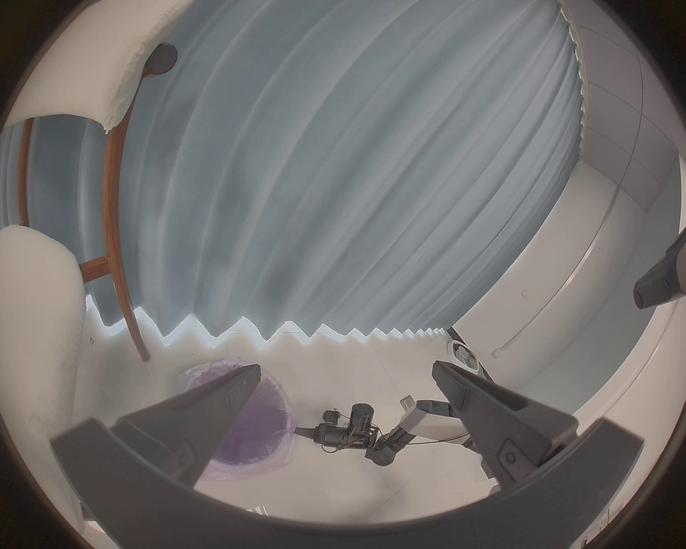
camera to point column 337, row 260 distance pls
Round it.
69 centimetres
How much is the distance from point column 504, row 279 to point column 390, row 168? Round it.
216 centimetres
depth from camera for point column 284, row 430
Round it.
32 centimetres
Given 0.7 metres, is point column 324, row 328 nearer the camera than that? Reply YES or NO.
NO
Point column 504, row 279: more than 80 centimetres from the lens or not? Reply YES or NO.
YES
